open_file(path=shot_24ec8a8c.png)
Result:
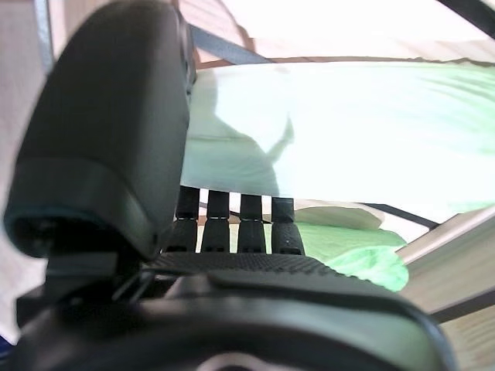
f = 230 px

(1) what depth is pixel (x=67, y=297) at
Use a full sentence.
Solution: In camera coordinates, pixel (x=67, y=297) has a depth of 47 millimeters.
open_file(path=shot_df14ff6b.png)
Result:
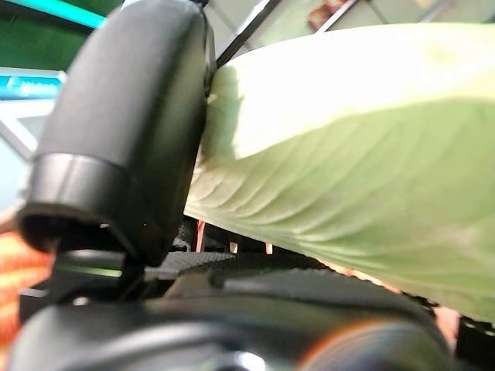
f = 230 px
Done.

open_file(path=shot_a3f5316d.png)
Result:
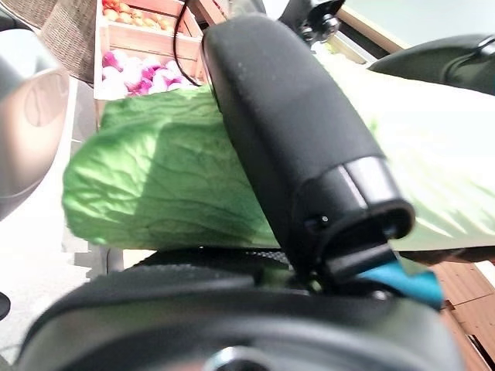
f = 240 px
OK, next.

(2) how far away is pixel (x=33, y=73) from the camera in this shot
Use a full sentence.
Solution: The z-distance from the camera to pixel (x=33, y=73) is 227 millimeters.
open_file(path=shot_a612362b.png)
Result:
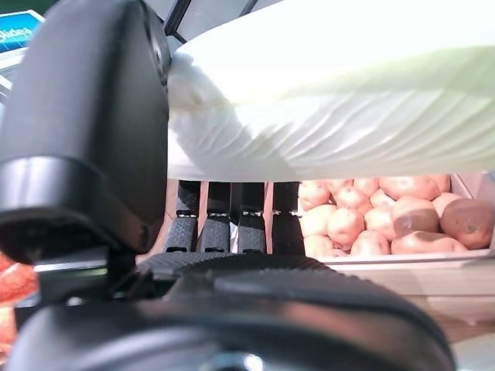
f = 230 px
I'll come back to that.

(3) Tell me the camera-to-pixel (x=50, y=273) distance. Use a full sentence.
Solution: The range from the camera to pixel (x=50, y=273) is 48 millimeters.
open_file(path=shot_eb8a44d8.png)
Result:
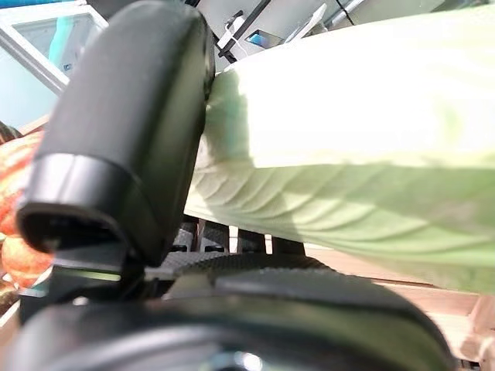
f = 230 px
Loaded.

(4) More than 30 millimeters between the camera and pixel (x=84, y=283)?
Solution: Yes
